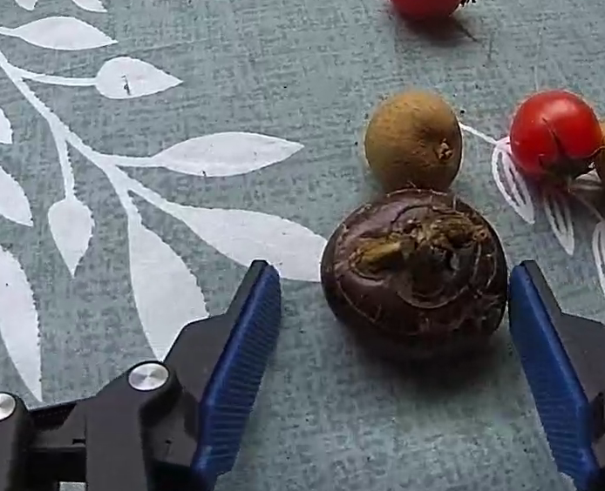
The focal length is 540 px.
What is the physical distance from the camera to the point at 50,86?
0.160 metres

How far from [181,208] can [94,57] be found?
70mm

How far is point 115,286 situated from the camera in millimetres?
131

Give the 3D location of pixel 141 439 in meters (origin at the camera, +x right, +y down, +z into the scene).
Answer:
(-0.024, 0.029, 0.073)

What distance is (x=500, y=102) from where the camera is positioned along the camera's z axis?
0.161m

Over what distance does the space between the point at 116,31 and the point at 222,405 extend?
0.141 metres

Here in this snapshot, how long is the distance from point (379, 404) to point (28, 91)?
5.67 inches

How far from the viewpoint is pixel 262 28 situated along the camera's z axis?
173 mm

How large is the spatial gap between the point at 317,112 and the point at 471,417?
97 millimetres

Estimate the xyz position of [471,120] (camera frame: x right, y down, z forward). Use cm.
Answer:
(5.2, -3.8, 15.7)

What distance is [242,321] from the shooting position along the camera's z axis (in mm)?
105

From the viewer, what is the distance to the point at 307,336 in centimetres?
12.7

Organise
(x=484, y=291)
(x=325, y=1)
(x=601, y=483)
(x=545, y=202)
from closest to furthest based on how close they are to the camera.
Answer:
(x=601, y=483) < (x=484, y=291) < (x=545, y=202) < (x=325, y=1)

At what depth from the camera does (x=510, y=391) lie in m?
0.120

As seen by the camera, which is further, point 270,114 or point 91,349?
point 270,114

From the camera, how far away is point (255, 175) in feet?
0.483
